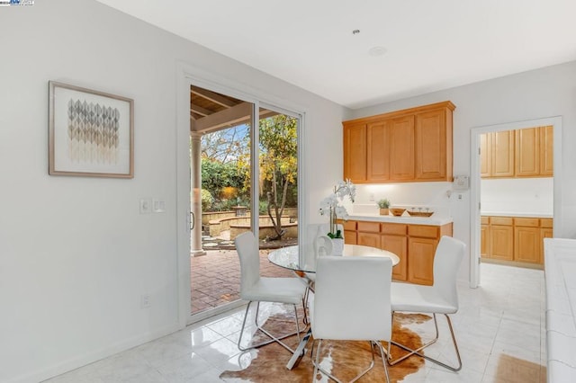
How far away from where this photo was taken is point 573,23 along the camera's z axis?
2496 millimetres

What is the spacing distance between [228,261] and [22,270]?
173 centimetres

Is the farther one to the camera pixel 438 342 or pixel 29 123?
pixel 438 342

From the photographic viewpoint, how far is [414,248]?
3816mm

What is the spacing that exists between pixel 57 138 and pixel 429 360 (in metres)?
3.07

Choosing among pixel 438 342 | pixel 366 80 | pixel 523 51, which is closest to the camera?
pixel 438 342

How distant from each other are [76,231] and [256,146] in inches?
75.5

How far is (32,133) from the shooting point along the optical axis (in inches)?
77.1

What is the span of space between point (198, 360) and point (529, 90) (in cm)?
442

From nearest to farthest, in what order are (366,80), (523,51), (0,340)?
1. (0,340)
2. (523,51)
3. (366,80)

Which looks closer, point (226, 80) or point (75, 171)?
point (75, 171)

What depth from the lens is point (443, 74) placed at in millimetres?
3559

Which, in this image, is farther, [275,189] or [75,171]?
[275,189]

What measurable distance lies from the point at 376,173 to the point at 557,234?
2166 millimetres

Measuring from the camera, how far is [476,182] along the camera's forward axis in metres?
3.83

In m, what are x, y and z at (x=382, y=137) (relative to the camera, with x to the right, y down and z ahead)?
(1.40, -0.81, 4.41)

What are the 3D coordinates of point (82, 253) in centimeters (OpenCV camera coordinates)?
(-149, 45, 215)

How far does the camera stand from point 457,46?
287cm

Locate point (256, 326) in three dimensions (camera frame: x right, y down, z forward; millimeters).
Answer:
(-284, 1241, 2723)

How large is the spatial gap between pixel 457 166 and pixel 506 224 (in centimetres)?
186

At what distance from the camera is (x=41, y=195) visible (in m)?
1.99

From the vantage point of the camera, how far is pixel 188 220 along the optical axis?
2799 millimetres

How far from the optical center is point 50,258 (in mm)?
2021
